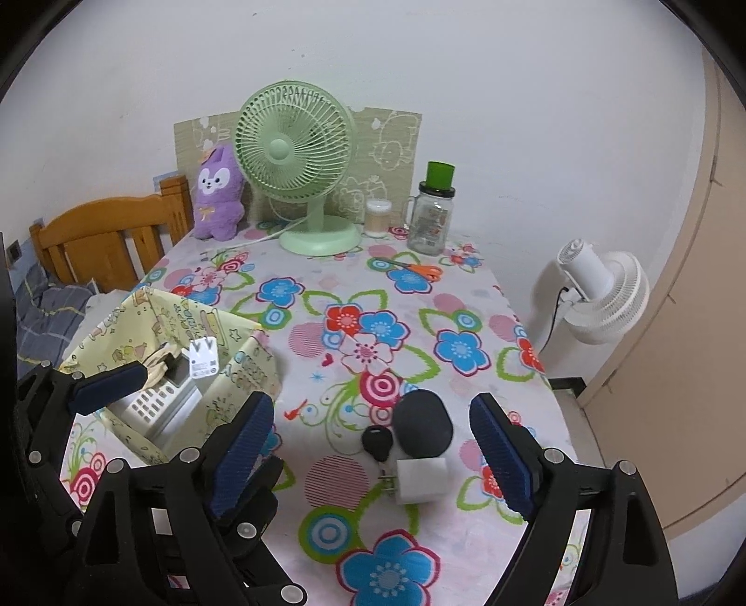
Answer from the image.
Would the black car key at column 376, row 443 need a longer hook than the white floor fan to pull it in to the camera?
no

A person faces the camera. To push the white floor fan toward the black car key at column 376, row 443, which way should they slide it, their right or left?
right

If someone pokes the left side of the white floor fan from the camera's perspective, does it slide closer or farther with respect to the white rectangular block at column 423, row 480?
farther

Would it be a mistake to say the white rectangular block at column 423, row 480 is farther from the camera than the white floor fan?
yes

